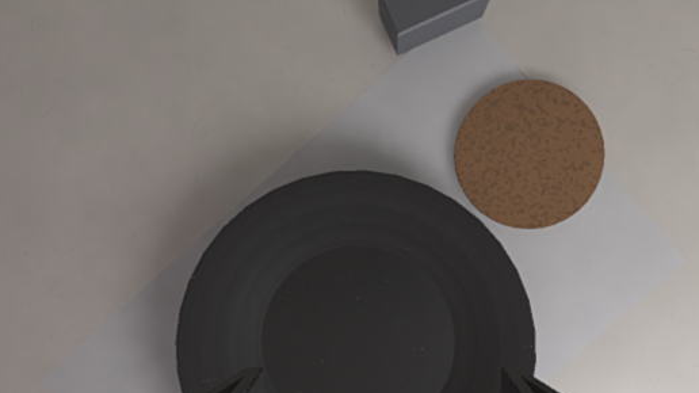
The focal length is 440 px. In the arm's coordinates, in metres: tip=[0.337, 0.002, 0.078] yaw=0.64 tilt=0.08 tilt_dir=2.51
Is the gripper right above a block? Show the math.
Block: pixel (434, 2)
Going straight down, the gripper lands at: (388, 294)
Error right in the image ≈ 0.026 m
Error up in the image ≈ 0.181 m
Image right, in the arm's axes = (cos(yaw), sin(yaw)) = (cos(0.64), sin(0.64)) = (0.802, 0.597)
Image up, in the arm's axes = (-sin(yaw), cos(yaw)) = (-0.597, 0.802)
Move = error right × image right + error up × image up = 0.026 × (0.802, 0.597) + 0.181 × (-0.597, 0.802) = (-0.087, 0.161) m
Goal = tip + move = (0.337, 0.002) + (-0.087, 0.161) = (0.250, 0.163) m
Distance to move = √((-0.087)² + 0.161²) = 0.183 m
Lined up (within 0.02 m)? 0.183 ≥ 0.02, so no
